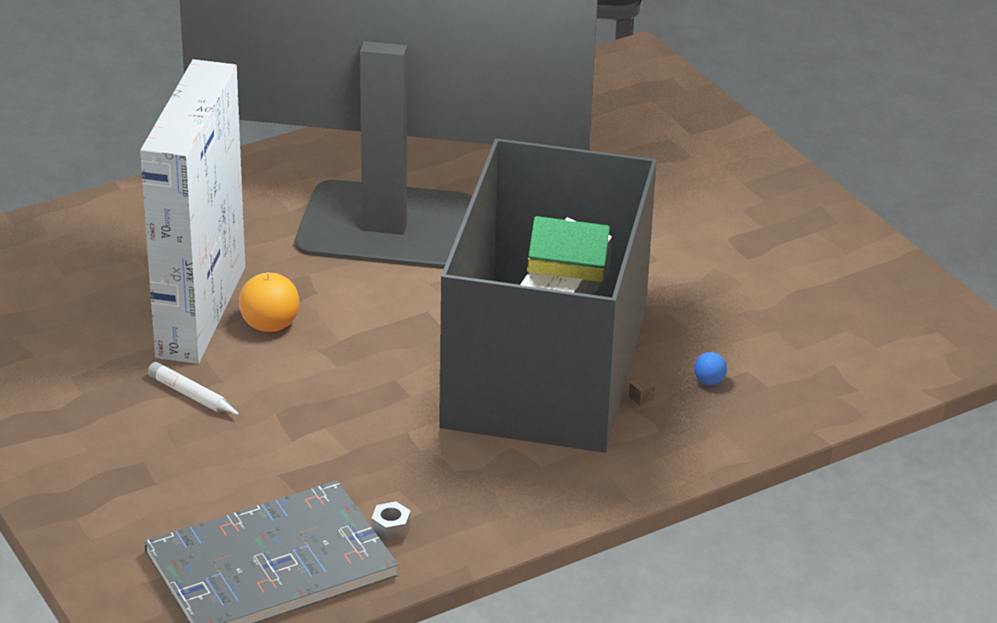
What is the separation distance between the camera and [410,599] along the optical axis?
2.73 meters

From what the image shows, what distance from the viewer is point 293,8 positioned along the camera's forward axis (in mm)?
3132

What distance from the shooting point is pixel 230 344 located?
3094 millimetres

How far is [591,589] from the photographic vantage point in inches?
154.50

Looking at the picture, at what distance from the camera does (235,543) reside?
2.77m

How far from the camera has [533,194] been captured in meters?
3.11

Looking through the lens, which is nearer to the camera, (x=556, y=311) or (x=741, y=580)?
(x=556, y=311)

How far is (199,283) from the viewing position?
9.882ft

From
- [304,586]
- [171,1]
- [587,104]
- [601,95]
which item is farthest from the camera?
[171,1]

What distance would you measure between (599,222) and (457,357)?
1.040ft

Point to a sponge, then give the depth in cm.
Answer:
(568,248), 294.9 cm

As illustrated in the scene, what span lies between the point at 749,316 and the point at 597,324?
38.9cm

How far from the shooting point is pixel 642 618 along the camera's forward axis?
3874 millimetres

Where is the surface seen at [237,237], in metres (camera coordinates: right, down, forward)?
(-0.328, -0.094, 3.168)

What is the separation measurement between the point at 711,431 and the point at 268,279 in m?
0.57

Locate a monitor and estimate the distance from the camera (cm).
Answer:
(400, 95), 315.3 cm

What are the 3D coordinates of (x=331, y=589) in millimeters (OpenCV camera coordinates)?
(-181, 301, 2724)

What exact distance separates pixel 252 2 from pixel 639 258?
1.925ft
